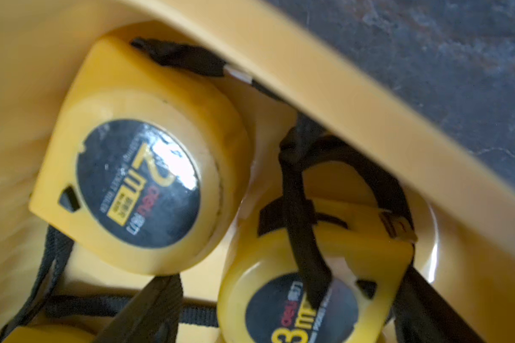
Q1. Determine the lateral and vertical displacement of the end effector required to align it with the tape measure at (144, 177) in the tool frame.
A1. 1.5 in left, 1.7 in up

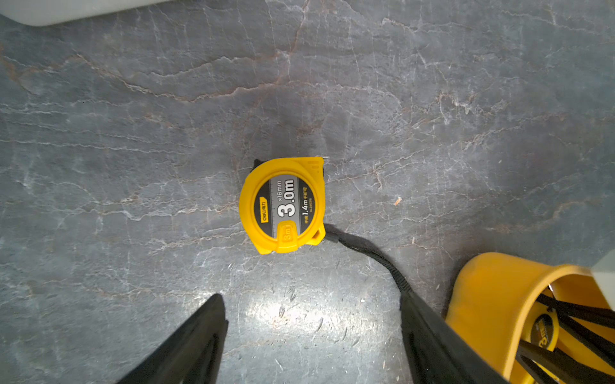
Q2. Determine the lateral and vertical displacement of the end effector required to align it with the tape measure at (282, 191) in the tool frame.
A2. 0.7 in left, 0.9 in up

